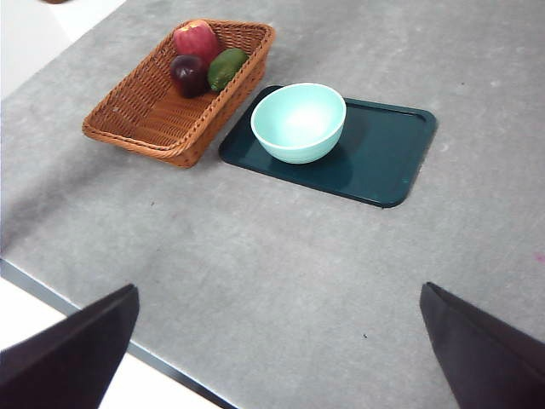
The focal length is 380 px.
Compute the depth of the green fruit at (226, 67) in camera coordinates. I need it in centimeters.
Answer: Roughly 57.4 centimeters
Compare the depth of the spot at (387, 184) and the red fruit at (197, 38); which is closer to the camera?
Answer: The spot at (387, 184)
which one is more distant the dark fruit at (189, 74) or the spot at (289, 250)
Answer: The dark fruit at (189, 74)
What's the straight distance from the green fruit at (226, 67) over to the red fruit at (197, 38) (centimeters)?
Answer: Roughly 8.5 centimeters
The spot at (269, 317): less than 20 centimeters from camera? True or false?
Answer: False
